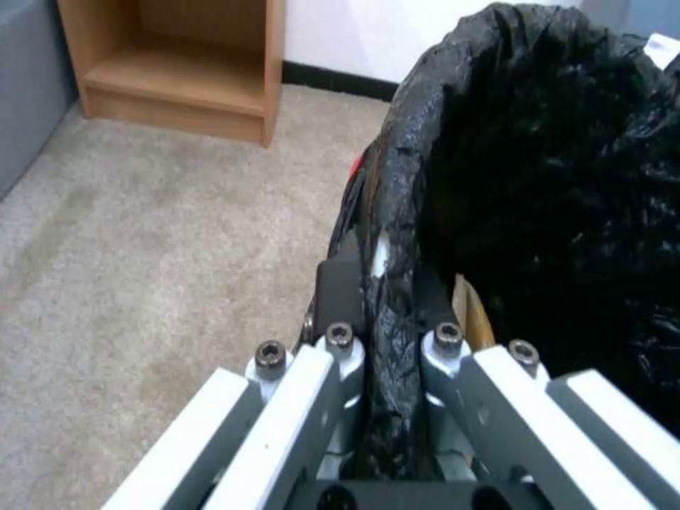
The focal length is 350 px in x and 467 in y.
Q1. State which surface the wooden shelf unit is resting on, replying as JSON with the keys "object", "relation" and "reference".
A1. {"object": "wooden shelf unit", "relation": "on", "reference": "carpeted floor"}

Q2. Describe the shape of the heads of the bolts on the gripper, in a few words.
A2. round, with a recessed socket

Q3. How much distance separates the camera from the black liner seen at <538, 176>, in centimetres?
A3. 20.8 centimeters

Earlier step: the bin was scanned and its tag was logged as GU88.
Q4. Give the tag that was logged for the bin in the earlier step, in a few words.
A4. GU88

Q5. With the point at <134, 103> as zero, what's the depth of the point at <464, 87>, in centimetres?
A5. -60.8 centimeters

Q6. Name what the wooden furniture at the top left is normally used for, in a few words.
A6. storing or displaying items

